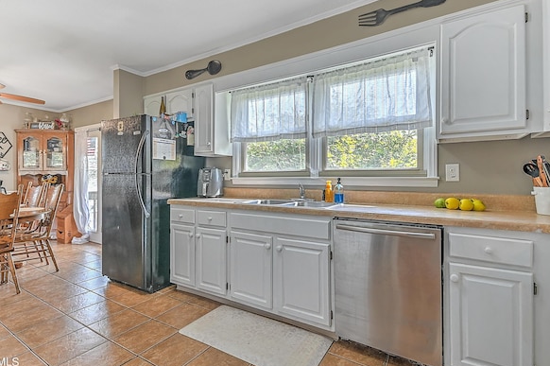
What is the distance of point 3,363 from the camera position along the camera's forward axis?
5.80 ft

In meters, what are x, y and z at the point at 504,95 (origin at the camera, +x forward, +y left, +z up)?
(1.76, -1.34, 0.51)

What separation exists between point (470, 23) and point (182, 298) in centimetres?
304

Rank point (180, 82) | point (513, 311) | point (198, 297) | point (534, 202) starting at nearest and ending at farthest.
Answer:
point (513, 311)
point (534, 202)
point (198, 297)
point (180, 82)

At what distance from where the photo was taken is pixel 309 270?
81.8 inches

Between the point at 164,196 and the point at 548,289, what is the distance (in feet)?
9.35

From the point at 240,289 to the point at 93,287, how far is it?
1692 mm

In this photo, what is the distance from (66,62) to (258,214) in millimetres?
3151

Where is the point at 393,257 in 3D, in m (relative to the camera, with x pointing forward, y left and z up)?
(1.75, -0.69, -0.43)

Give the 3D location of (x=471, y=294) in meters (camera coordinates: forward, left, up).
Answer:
(1.56, -1.01, -0.57)

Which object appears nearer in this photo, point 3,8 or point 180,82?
point 3,8

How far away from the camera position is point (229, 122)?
127 inches

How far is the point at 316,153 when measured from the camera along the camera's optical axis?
9.03ft

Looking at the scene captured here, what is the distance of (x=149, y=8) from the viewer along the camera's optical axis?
2436mm

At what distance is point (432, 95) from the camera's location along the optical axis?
7.01 ft

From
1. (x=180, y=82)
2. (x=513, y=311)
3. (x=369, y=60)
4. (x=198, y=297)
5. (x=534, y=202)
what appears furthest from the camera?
(x=180, y=82)

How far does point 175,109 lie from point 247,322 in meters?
2.53

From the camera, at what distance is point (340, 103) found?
2.50 metres

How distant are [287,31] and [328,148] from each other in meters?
1.15

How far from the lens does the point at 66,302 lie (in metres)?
2.65

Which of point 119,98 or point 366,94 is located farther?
point 119,98

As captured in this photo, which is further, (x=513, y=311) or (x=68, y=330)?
(x=68, y=330)

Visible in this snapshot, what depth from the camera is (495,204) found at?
1.96 meters
